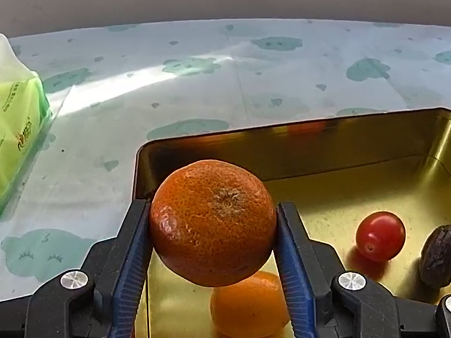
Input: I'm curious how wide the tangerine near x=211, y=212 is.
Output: 1.5 inches
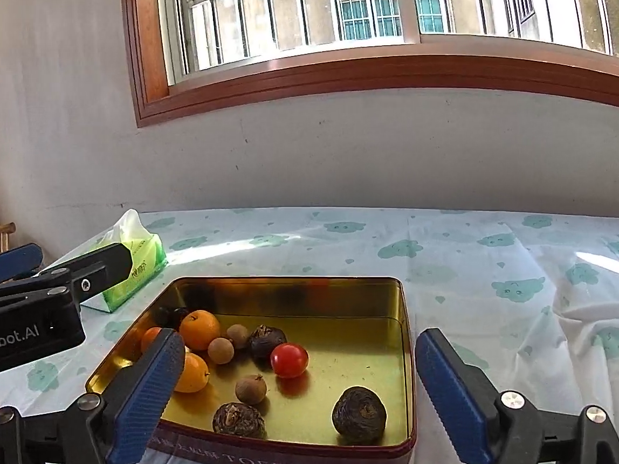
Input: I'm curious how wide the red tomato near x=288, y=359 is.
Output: 1.2 inches
